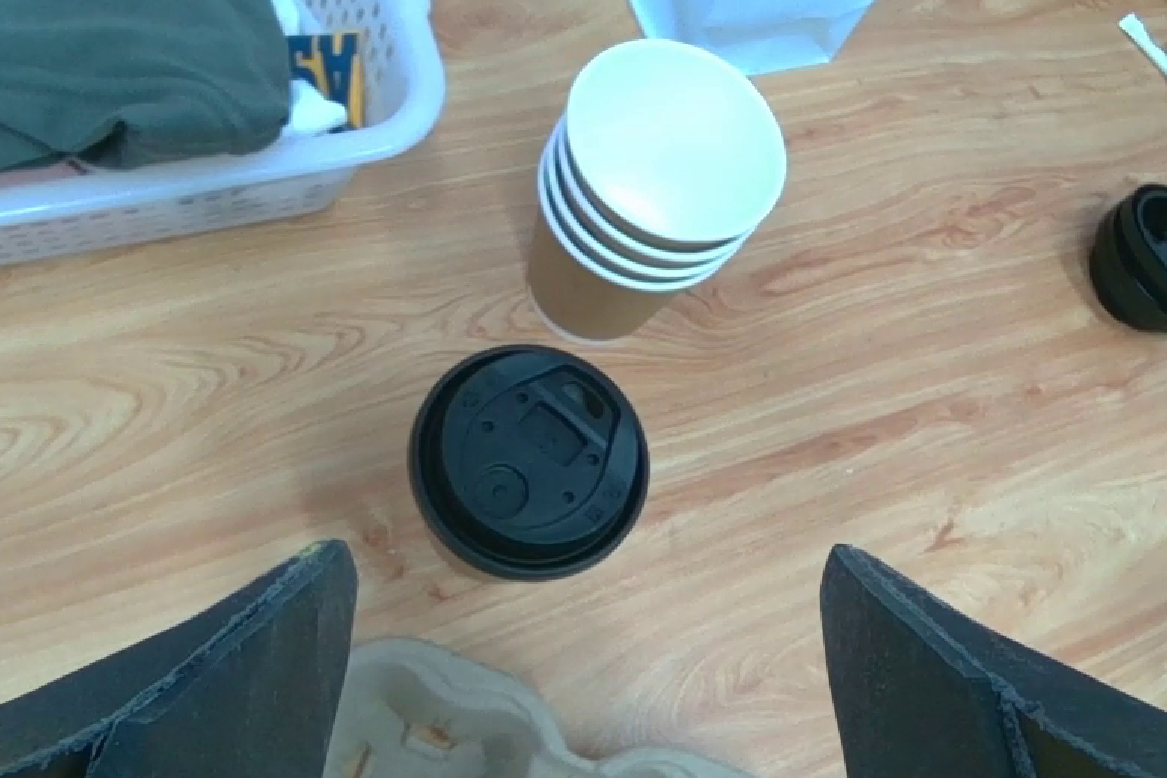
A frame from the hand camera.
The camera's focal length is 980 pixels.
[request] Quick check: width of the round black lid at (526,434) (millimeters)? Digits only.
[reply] 85
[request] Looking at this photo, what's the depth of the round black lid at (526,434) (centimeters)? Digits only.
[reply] 35.2
